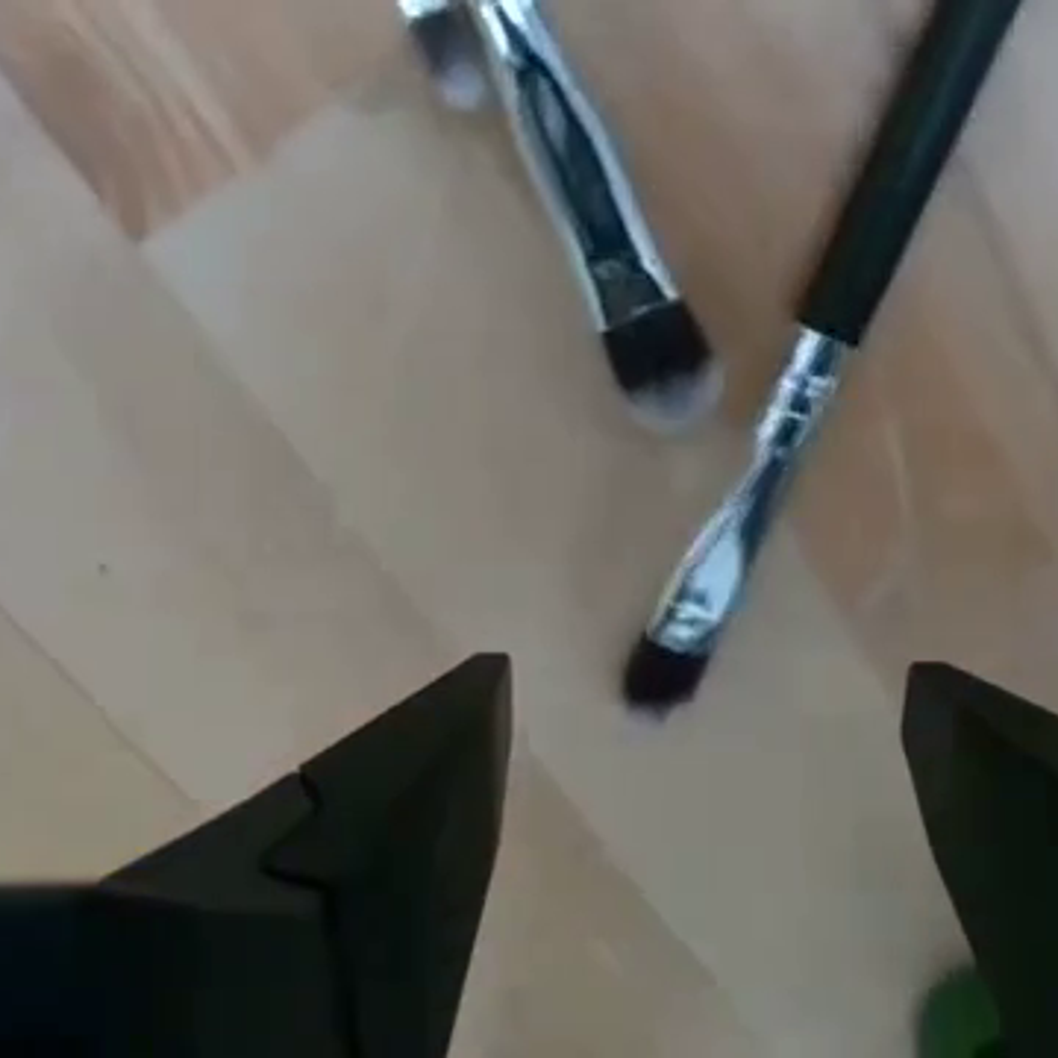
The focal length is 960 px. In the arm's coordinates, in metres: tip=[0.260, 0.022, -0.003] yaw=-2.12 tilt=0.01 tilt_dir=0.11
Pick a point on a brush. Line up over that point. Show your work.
Brush: pixel (671, 665)
Where the gripper would land: (709, 649)
Gap right in the image ≈ -0.004 m
Gap up in the image ≈ -0.003 m
Image right, in the arm's axes = (cos(yaw), sin(yaw)) = (cos(-2.12), sin(-2.12)) = (-0.522, -0.853)
Image up, in the arm's axes = (-sin(yaw), cos(yaw)) = (0.853, -0.522)
Move = gap right * image right + gap up * image up = -0.004 * (-0.522, -0.853) + (-0.003) * (0.853, -0.522) = (0.000, 0.005) m
New position = tip + move = (0.260, 0.022) + (0.000, 0.005) = (0.260, 0.027) m
Length of the move = sqrt(0.000^2 + 0.005^2) = 0.005 m
Lined up already (within 0.02 m)? 0.005 < 0.02, so yes
